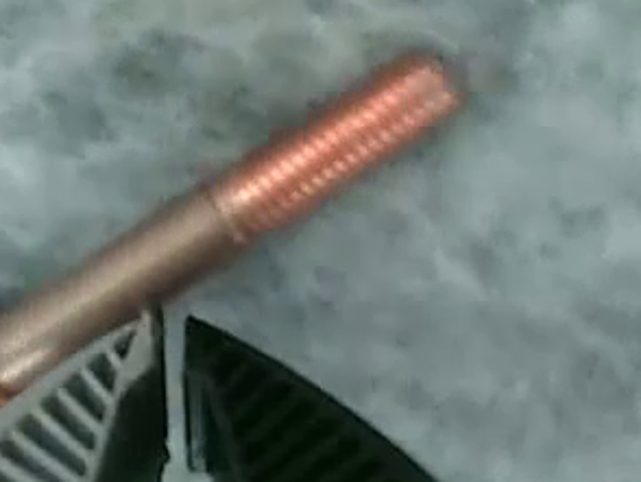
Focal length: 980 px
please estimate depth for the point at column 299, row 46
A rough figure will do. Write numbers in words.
eleven centimetres
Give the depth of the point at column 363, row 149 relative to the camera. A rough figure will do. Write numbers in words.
twelve centimetres
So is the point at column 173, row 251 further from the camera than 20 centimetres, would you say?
no
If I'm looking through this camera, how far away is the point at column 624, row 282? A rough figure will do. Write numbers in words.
thirteen centimetres
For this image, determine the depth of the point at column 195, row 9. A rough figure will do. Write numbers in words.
eleven centimetres
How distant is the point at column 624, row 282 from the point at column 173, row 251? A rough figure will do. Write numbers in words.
six centimetres
